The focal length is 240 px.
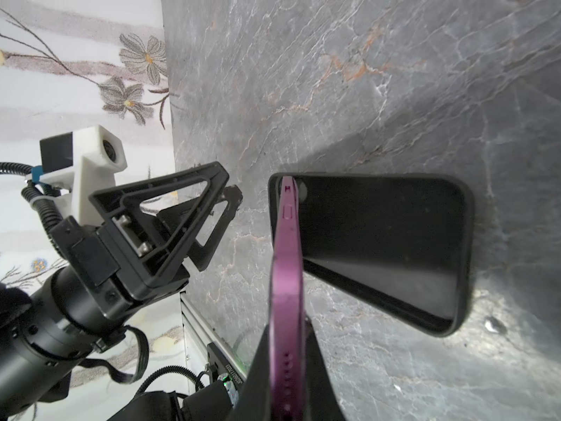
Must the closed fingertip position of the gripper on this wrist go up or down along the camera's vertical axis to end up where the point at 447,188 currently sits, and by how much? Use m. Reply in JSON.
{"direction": "up", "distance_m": 0.057}

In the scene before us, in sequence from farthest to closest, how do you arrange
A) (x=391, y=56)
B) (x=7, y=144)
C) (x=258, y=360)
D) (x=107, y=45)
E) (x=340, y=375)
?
(x=107, y=45), (x=7, y=144), (x=340, y=375), (x=391, y=56), (x=258, y=360)

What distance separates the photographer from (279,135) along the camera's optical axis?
21.4cm

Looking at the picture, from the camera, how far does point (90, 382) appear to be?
512 millimetres

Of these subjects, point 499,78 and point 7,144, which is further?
point 7,144

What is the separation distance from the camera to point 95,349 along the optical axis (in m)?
0.175

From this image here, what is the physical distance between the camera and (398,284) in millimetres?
134

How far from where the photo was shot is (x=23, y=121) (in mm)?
442

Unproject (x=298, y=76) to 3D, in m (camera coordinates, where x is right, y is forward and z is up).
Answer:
(0.015, 0.186, 0.100)

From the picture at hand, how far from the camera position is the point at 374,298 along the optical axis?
0.147m

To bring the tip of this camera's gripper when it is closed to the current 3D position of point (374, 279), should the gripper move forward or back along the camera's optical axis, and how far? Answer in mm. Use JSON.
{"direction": "forward", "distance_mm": 50}

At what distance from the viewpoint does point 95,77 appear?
1.623ft

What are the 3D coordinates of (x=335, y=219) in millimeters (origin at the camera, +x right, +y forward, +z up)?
(39, 165, -6)

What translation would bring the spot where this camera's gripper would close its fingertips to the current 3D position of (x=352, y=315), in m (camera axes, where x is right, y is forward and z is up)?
(0.049, 0.071, -0.021)

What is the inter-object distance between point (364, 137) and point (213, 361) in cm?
41.6

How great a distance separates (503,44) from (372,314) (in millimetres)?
143

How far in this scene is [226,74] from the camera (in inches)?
11.38

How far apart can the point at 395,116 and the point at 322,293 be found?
0.426 feet

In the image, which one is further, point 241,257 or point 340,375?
point 241,257

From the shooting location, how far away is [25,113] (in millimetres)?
442

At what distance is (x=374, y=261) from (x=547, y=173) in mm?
83

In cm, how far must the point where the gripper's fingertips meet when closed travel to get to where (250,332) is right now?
23.5

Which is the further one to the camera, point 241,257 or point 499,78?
point 241,257

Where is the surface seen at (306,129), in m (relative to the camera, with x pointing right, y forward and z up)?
(0.021, 0.185, 0.060)

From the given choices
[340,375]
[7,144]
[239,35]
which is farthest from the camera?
[7,144]

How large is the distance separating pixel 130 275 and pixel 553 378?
20.0 centimetres

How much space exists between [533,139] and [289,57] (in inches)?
6.58
